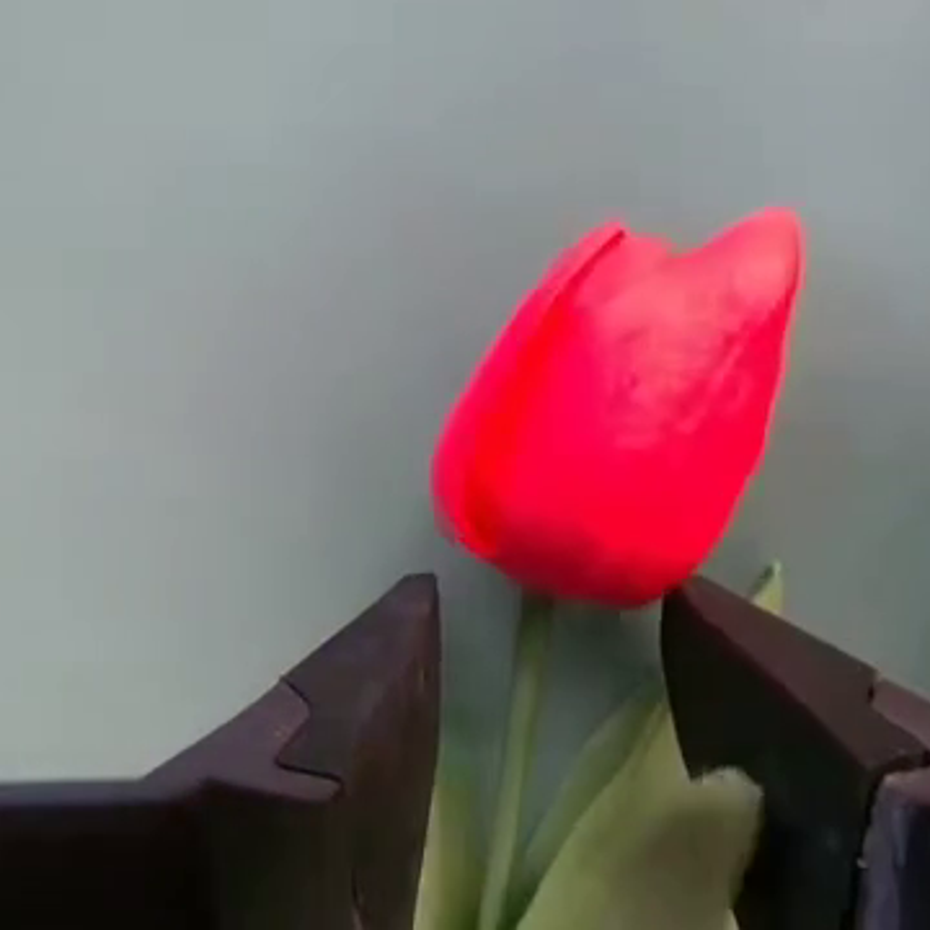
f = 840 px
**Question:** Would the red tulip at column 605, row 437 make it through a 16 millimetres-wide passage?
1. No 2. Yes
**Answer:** 1

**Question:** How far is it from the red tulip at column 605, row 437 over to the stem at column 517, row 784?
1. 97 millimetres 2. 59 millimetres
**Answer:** 2

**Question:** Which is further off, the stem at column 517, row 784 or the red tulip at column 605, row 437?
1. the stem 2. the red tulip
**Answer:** 1

